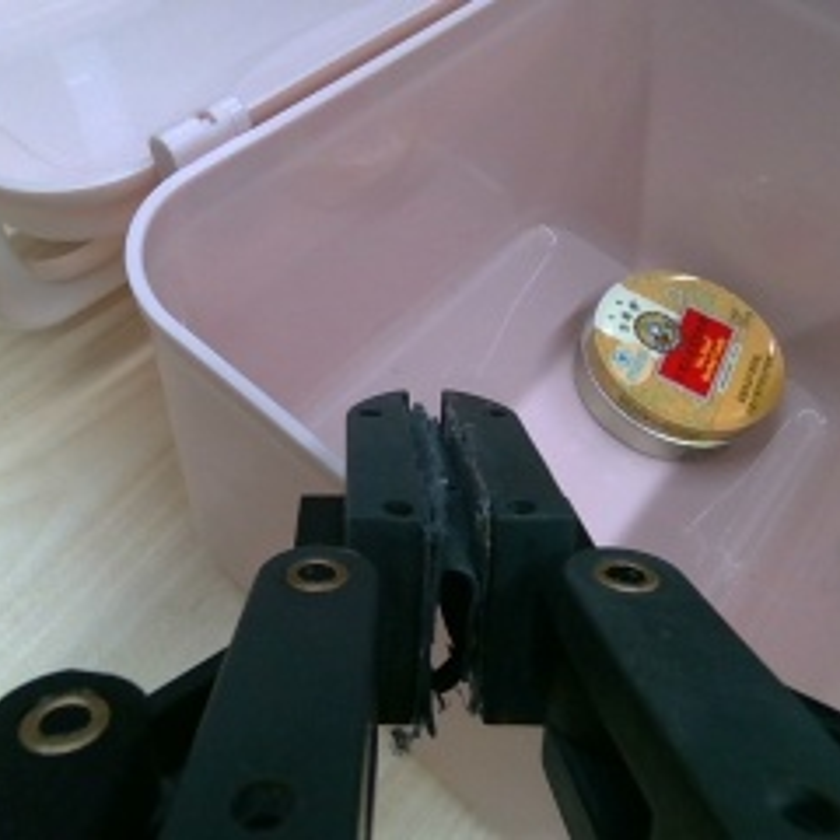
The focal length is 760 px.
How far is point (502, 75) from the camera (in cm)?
21.9
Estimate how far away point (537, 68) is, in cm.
23.4
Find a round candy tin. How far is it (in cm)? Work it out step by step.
Location: (684, 358)
Edge pixels: (607, 297), (740, 430)
Size in pixels = √((740 - 607)² + (430 - 297)²) = 188 px
Real size ≈ 6.5 cm
Distance from the camera = focal length · real size / size in pixels = 760 · 6.5 / 188 = 26.3 cm
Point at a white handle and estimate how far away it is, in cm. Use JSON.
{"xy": [33, 288], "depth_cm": 23.7}
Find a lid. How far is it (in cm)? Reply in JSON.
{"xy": [36, 89], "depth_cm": 20.9}
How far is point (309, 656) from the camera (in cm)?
6.2
